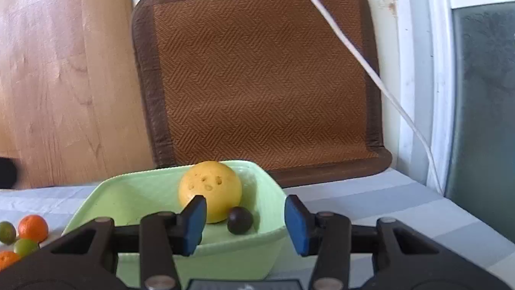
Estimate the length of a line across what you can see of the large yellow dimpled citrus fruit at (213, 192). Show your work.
Physical size ≈ 6.0 cm
Endpoints: (184, 173), (235, 206)
Apparent size = √((235 − 184)² + (206 − 173)²) = 61 px
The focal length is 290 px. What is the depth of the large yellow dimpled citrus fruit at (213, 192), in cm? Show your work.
Depth = focal length × physical size ÷ apparent size = 290 × 6.0 ÷ 61 = 28.5 cm
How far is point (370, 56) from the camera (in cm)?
42.9
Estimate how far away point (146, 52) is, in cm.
38.8
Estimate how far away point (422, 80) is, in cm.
41.0
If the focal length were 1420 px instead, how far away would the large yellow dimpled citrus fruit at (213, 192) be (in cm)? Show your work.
Depth = focal length × physical size ÷ apparent size = 1420 × 6.0 ÷ 61 = 139.7 cm
